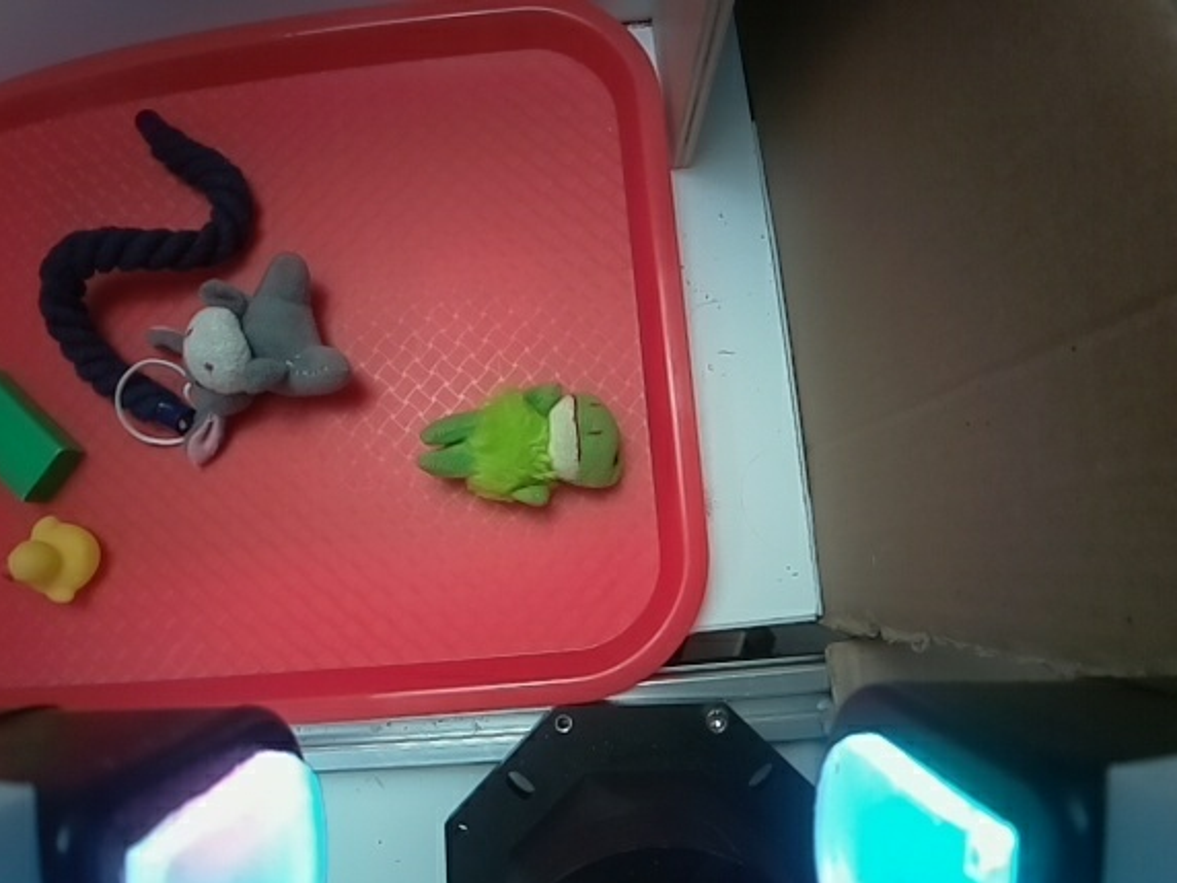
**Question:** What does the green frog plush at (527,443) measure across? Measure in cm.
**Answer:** About 4.5 cm.

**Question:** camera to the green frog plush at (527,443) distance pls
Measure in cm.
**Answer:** About 25.8 cm.

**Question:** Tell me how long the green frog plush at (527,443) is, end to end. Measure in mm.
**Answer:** About 76 mm.

